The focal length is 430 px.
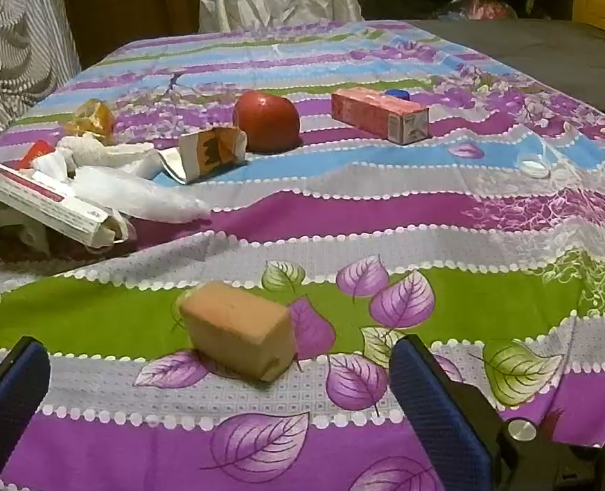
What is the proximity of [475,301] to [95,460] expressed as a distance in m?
0.228

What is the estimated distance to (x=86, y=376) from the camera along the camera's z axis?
20.4 centimetres

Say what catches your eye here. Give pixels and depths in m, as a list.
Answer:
- tan sponge (239, 330): 0.193 m

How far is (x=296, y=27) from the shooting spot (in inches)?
47.35

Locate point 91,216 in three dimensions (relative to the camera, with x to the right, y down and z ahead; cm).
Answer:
(-14.5, -1.9, 26.9)

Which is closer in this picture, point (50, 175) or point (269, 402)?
point (269, 402)

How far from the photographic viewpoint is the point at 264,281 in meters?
0.274

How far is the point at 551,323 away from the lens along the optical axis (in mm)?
225

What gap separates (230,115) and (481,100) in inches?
15.00

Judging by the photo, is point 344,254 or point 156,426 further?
point 344,254

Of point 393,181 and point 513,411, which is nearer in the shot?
point 513,411

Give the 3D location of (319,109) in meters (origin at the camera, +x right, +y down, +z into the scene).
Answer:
(0.029, -0.192, 0.587)

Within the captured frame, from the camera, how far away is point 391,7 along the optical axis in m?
1.586

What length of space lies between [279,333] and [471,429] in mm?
133

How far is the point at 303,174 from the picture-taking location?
1.364ft

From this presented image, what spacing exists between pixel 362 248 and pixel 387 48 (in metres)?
0.768

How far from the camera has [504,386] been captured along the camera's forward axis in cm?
19.9

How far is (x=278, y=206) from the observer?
1.127ft
